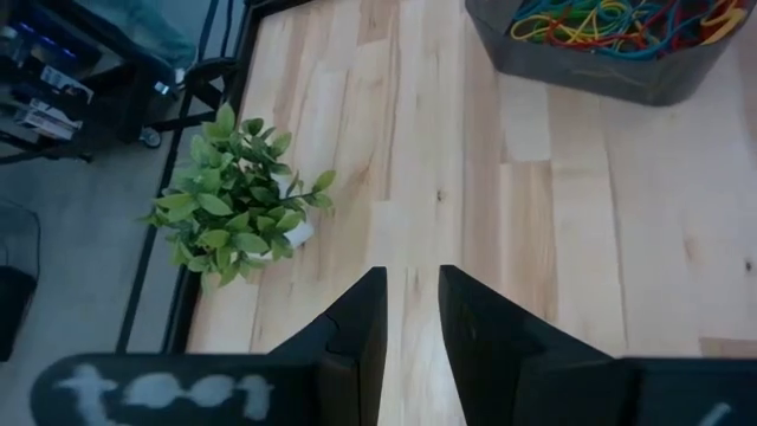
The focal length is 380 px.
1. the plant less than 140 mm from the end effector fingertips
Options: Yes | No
No
